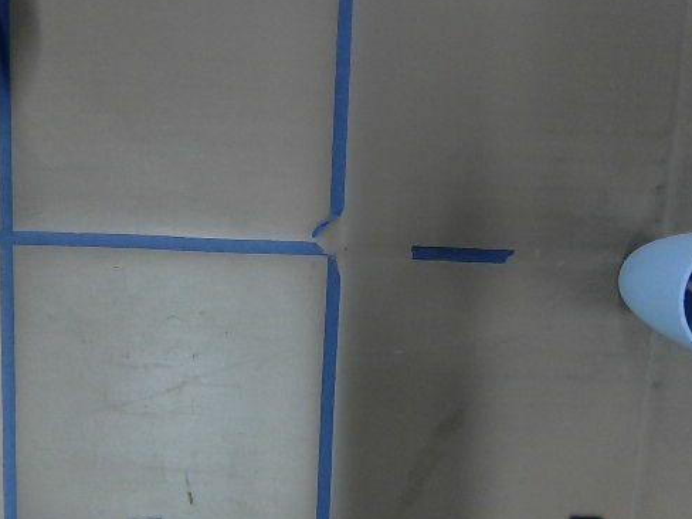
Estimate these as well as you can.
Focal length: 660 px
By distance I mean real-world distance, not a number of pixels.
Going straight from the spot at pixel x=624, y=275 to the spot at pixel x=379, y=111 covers 21 cm.
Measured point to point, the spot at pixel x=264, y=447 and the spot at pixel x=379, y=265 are 16 cm apart.
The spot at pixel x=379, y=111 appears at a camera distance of 47 cm.
